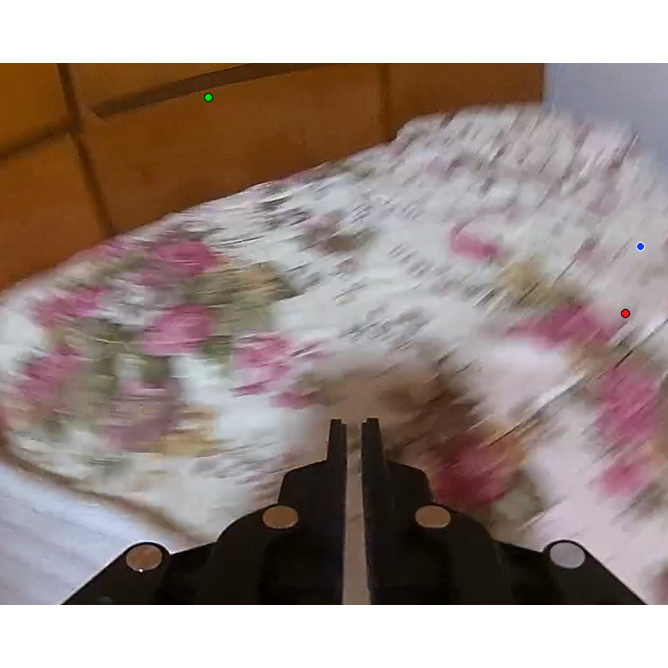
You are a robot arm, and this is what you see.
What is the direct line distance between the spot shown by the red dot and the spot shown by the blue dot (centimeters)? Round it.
12 cm
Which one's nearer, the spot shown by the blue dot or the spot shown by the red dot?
the spot shown by the red dot
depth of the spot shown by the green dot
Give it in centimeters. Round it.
43 cm
